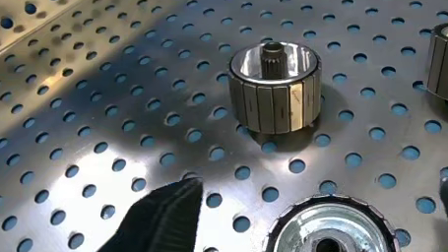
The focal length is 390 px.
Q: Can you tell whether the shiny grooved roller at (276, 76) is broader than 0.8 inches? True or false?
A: true
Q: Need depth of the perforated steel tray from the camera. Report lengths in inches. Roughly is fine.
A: 9 inches
